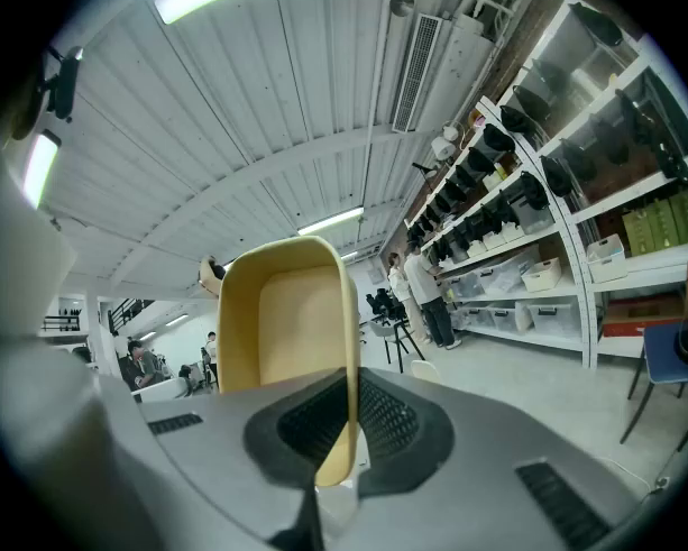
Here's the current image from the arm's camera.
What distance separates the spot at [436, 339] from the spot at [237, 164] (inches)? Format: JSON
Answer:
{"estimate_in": 136.2}
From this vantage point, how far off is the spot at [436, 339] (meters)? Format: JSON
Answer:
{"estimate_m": 2.186}
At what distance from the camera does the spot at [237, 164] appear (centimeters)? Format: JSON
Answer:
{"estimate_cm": 162.6}
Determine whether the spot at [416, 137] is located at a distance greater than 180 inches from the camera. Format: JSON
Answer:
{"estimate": false}
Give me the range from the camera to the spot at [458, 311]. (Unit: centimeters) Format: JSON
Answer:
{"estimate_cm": 206.1}
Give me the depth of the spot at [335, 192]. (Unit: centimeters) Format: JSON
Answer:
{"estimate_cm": 293.9}
